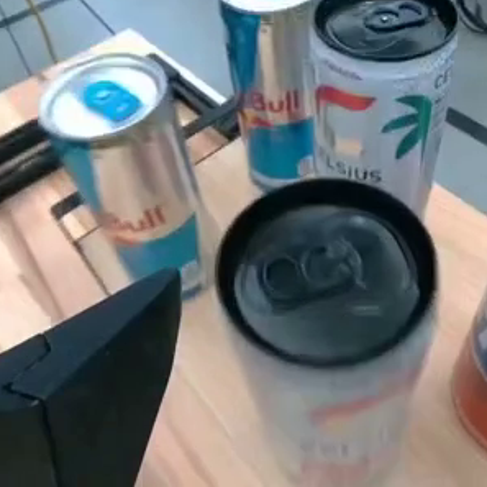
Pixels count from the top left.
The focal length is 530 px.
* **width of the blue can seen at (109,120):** 47 mm
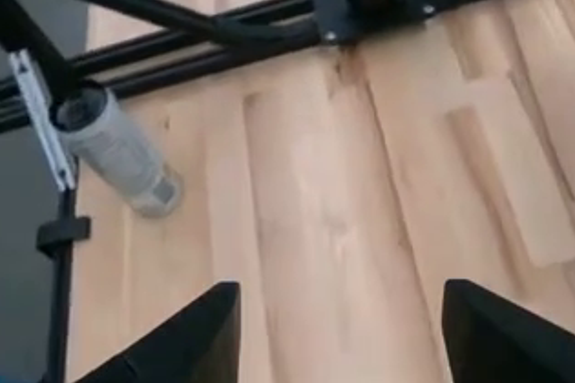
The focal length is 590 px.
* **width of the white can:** 53 mm
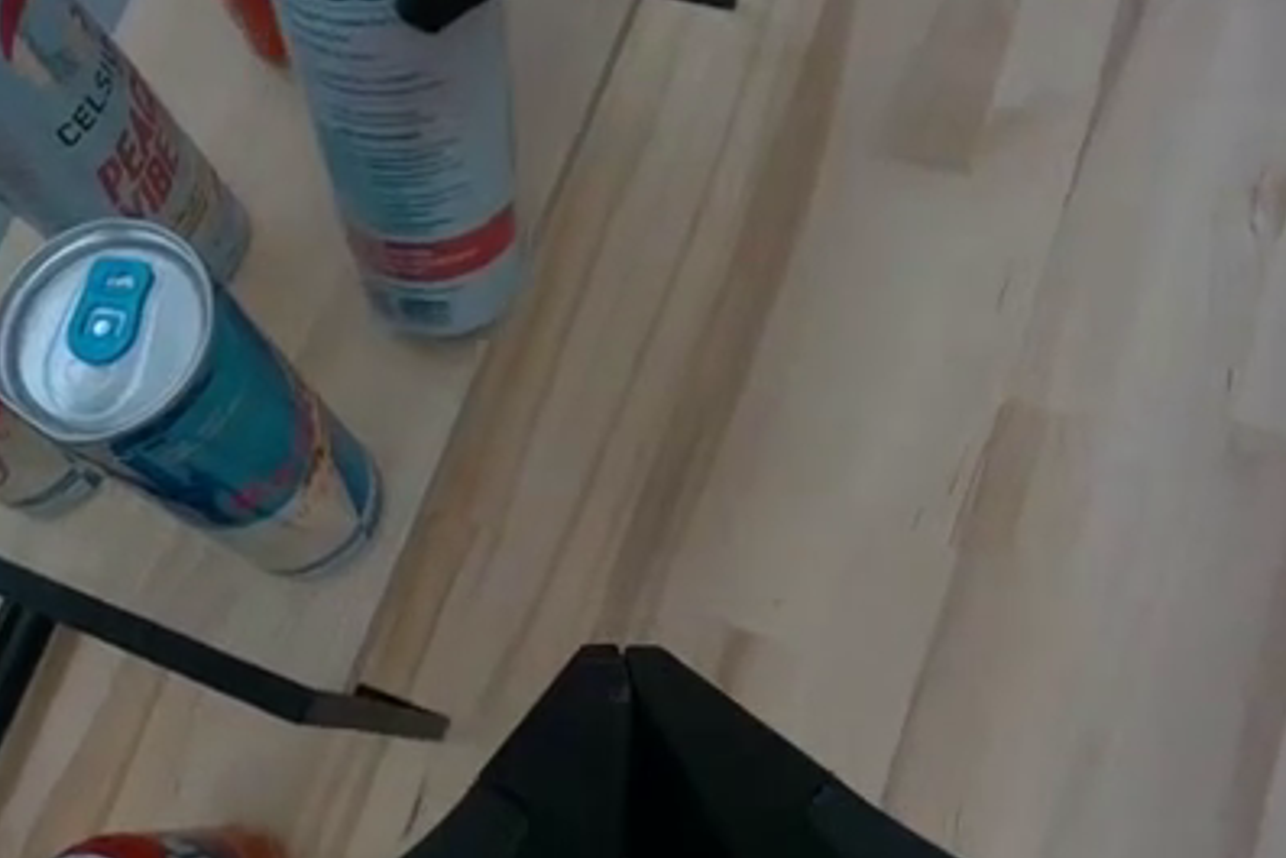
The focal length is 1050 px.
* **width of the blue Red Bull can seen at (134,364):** 44 mm
